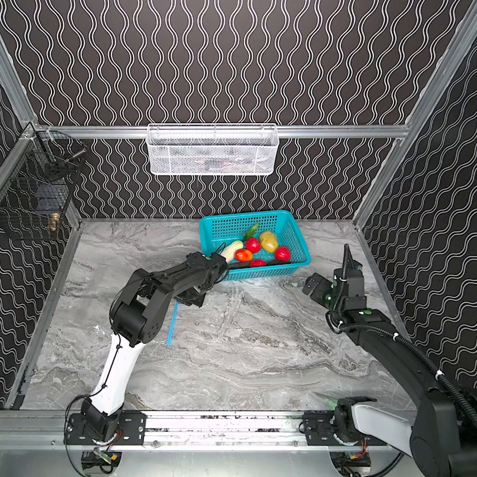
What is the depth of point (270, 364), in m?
0.87
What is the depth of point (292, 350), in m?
0.89
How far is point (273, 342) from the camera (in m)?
0.91
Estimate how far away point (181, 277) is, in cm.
65.7
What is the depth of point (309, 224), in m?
1.23
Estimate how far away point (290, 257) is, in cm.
106.7
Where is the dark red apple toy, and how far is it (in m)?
(253, 245), 1.083 m
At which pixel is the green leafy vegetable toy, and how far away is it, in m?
(250, 234), 1.116 m
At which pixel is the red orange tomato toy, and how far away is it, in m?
(242, 255), 1.049 m
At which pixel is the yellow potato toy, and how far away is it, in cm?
(268, 241), 110.3 cm
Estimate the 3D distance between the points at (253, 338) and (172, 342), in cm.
24.9
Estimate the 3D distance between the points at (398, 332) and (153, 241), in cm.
85.2
